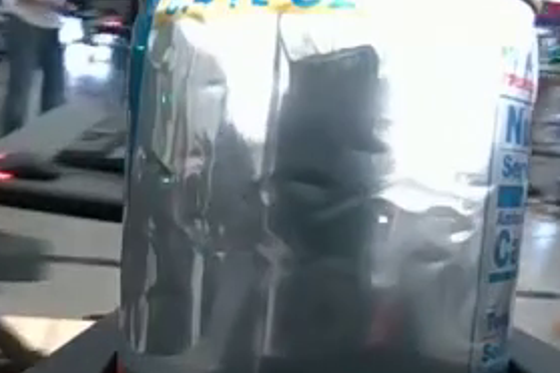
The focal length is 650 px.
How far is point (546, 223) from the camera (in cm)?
415.8
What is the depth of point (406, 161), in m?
0.067
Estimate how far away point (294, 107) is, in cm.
6.6
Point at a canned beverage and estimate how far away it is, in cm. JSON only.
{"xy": [316, 235], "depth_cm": 6.7}
